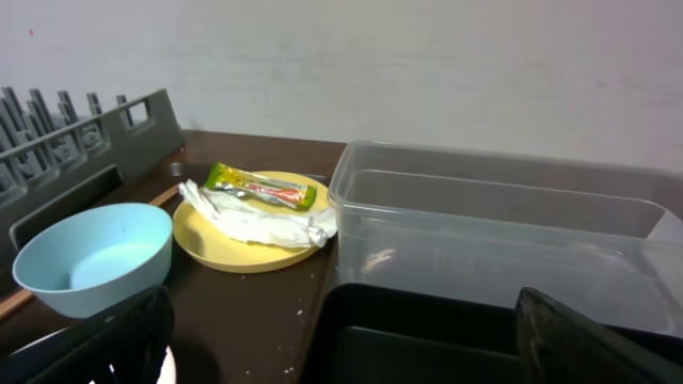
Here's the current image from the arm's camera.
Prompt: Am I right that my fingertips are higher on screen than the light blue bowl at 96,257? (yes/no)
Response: no

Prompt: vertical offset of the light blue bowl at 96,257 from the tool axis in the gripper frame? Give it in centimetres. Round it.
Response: down 13

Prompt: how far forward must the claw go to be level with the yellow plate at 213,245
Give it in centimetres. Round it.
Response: 24

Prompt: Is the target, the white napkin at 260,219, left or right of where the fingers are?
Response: left

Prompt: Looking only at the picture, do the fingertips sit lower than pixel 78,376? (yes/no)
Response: no

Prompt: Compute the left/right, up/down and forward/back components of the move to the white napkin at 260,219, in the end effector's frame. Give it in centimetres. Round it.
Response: left 8 / down 10 / forward 24

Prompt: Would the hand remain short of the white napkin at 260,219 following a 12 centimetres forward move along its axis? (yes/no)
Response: yes

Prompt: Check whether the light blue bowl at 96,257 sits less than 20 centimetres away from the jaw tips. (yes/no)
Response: no

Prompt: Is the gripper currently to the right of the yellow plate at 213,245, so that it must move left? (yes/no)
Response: yes

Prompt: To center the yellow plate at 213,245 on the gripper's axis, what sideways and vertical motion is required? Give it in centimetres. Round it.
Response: left 13 / down 14

